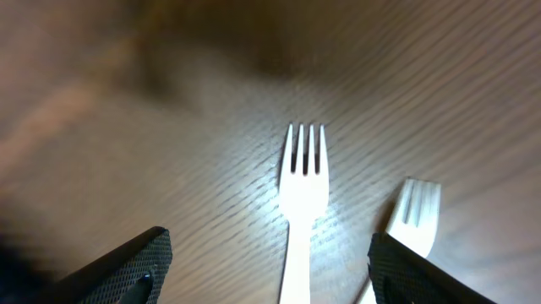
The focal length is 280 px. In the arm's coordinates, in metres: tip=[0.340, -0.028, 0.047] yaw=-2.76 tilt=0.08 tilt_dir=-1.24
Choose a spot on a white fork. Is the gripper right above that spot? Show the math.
White fork: at (303, 188)
Where the gripper would land: (267, 177)
Offset right in the picture ≈ 0.020 m
Offset up in the picture ≈ -0.007 m
Picture right, in the arm's axes = (cos(yaw), sin(yaw)) = (cos(-2.76), sin(-2.76)) = (-0.928, -0.372)
Picture up, in the arm's axes = (-sin(yaw), cos(yaw)) = (0.372, -0.928)
Move = offset right × picture right + offset up × picture up = 0.020 × (-0.928, -0.372) + (-0.007) × (0.372, -0.928) = (-0.021, -0.001) m
Target = tip + move = (0.340, -0.028) + (-0.021, -0.001) = (0.319, -0.029) m
Length of the move = √((-0.021)² + (-0.001)²) = 0.021 m
Lined up (within 0.02 m)? 0.021 ≥ 0.02, so no
